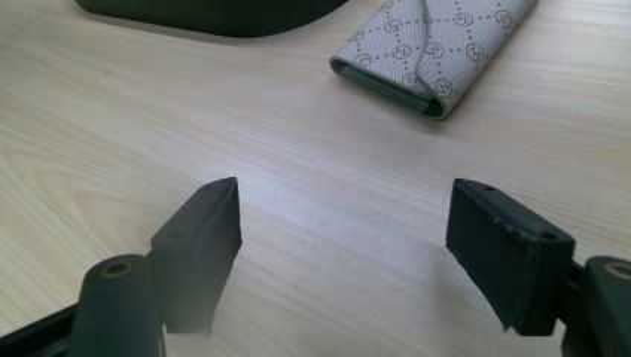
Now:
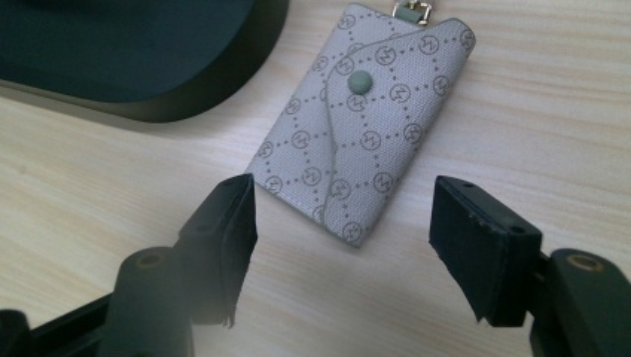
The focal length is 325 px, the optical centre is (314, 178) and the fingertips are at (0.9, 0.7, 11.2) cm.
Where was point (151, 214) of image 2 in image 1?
[225, 104]
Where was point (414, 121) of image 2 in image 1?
[505, 8]
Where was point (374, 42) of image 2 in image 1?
out of view
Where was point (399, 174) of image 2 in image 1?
[489, 52]
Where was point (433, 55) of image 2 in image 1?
out of view
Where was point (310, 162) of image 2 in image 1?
[401, 41]
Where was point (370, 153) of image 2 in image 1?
[463, 27]
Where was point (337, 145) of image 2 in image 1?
[431, 19]
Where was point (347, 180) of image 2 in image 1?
[441, 44]
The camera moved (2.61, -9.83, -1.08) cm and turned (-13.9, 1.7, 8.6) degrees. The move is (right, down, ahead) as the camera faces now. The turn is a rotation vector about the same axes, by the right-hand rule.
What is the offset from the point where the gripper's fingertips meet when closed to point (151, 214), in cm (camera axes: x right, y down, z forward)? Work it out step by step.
Same point in image 1: (225, 104)
Lens distortion: small
With the camera's turn undone = (225, 104) rotated by (13.9, -1.7, -8.6) degrees = (189, 30)
Parallax in y = 30 - 214 = -184 px
Pixels from centre = 30 - 178 = -148 px
Depth = (focal length · move down - pixels from centre · move ahead) / parallax = (325 · (-9.83) - (-148) · (-1.08)) / (-184) = (-3194.75 - 159.84) / (-184) = -3354.59 / (-184) = 18.2 cm
Right of the camera ≈ -9.3 cm
Down from the camera ≈ 2.1 cm
From the fingertips = (right, down, depth) - fingertips = (-9.3, 2.1, 18.2) - (0.9, 0.7, 11.2) = (-10.2, 1.4, 7.0) cm
Between the fingers? no
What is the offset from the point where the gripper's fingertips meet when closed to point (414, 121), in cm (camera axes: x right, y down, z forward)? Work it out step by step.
Same point in image 1: (505, 8)
Lens distortion: small
With the camera's turn undone = (505, 8) rotated by (13.9, -1.7, -8.6) degrees = (489, -138)
Parallax in y = -138 - 121 = -259 px
Pixels from centre = -138 - 178 = -316 px
Depth = (focal length · move down - pixels from centre · move ahead) / parallax = (325 · (-9.83) - (-316) · (-1.08)) / (-259) = (-3194.75 - 341.28) / (-259) = -3536.03 / (-259) = 13.7 cm
Right of the camera = (x - centre x) · depth / focal length = (414 - 314) · 13.7 / 325 = 4.2 cm
Down from the camera = (y - centre y) · depth / focal length = (121 - 178) · 13.7 / 325 = -2.4 cm
From the fingertips = (right, down, depth) - fingertips = (4.2, -2.4, 13.7) - (0.9, 0.7, 11.2) = (3.3, -3.1, 2.5) cm
Between the fingers? no
